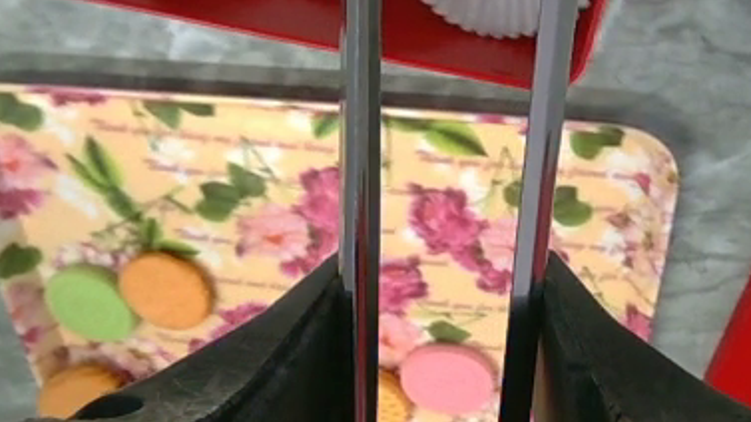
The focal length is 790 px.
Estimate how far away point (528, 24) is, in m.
0.257
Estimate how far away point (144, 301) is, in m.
0.360
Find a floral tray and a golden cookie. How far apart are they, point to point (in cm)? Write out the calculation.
Floral tray: pixel (74, 176), depth ≈ 33.7 cm
Golden cookie: pixel (164, 289), depth ≈ 35.5 cm
Difference across the image ≈ 6.1 cm
Depth difference = 35.5 − 33.7 = 1.8 cm
Total distance = √(difference across the image² + depth difference²) = √(6.1² + 1.8²) = 6.4 cm
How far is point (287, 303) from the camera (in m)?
0.111
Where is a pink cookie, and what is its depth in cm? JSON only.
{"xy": [447, 379], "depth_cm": 36.9}
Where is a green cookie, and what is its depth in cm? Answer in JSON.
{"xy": [84, 299], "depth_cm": 36.6}
